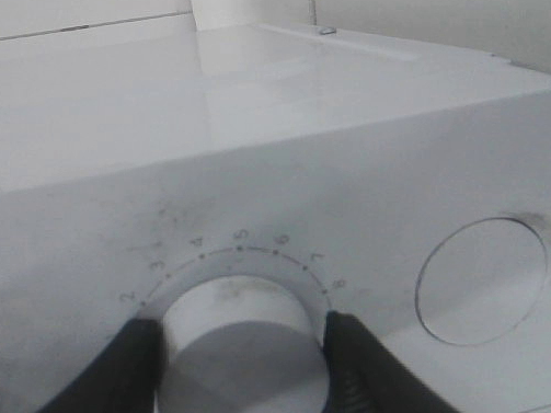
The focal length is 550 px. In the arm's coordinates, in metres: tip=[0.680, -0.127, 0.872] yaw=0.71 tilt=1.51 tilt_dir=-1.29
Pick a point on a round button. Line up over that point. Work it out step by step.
Round button: pixel (482, 278)
Where the gripper would land: (238, 358)
Error right in the picture ≈ -0.009 m, ignoring height (the point only appears right of the landing spot because of the viewpoint)
Error up in the picture ≈ -0.012 m, ignoring height (the point only appears above the landing spot because of the viewpoint)
Picture right, in the arm's axes = (cos(yaw), sin(yaw)) = (cos(0.71), sin(0.71)) = (0.758, 0.652)
Picture up, in the arm's axes = (-sin(yaw), cos(yaw)) = (-0.652, 0.758)
Move = error right × picture right + error up × picture up = -0.009 × (0.758, 0.652) + (-0.012) × (-0.652, 0.758) = (0.001, -0.015) m
Goal = tip + move = (0.680, -0.127) + (0.001, -0.015) = (0.681, -0.142) m
Distance to move = √(0.001² + (-0.015)²) = 0.015 m
Already lined up (within 0.02 m)? 0.015 < 0.02, so yes
